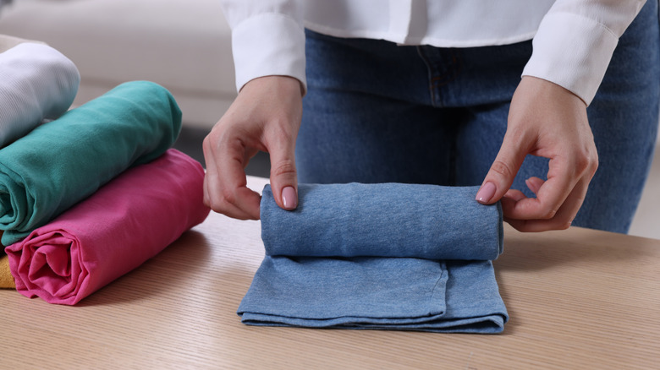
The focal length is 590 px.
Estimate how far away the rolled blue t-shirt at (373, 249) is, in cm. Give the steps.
Edge pixels: (239, 306), (509, 316)
Real size: about 25.5 cm
Apparent size = sqrt((509 - 239)^2 + (316 - 306)^2) = 270 px
Depth = focal length * real size / apparent size = 590 * 25.5 / 270 = 55.7 cm
